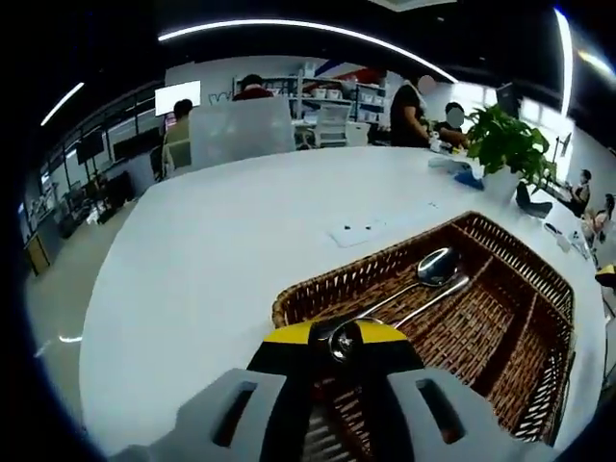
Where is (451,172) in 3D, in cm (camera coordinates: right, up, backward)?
(48.2, 24.7, -64.8)

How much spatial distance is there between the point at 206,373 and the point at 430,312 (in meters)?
0.220

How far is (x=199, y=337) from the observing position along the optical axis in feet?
0.511

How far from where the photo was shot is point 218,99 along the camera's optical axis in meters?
2.610

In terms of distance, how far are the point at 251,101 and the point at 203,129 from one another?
233 millimetres

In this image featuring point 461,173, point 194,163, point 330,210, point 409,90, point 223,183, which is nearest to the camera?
point 330,210

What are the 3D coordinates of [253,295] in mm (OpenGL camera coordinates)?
(-79, -63, -207)

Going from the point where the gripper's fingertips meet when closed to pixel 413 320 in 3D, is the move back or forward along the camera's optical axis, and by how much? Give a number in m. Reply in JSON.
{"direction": "forward", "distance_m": 0.046}

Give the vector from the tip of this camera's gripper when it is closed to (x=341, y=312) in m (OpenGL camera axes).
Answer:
(0.017, -0.020, -0.057)

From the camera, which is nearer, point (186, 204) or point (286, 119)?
point (186, 204)

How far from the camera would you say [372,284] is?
202mm

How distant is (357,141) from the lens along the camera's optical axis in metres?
2.304

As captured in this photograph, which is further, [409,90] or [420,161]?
[409,90]

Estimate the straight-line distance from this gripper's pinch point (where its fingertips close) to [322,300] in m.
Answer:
0.051

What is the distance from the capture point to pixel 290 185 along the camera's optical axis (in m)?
0.462

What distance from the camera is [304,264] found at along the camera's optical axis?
0.249 metres

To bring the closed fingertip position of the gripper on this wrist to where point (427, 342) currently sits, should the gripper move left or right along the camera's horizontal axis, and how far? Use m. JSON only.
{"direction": "right", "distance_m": 0.095}

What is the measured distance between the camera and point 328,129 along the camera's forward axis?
79.92 inches

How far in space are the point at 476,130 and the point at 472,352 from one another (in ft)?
1.988

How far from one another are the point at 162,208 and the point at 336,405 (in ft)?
1.754

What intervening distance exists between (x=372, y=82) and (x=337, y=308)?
4628 millimetres

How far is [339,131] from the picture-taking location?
6.889 feet

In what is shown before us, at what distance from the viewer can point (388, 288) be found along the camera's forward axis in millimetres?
203

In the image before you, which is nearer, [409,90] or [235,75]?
[409,90]

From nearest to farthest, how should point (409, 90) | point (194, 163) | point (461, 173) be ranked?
point (461, 173) → point (194, 163) → point (409, 90)

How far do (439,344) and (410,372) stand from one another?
0.120m

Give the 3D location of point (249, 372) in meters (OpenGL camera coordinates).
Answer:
(-0.031, -0.054, -0.065)
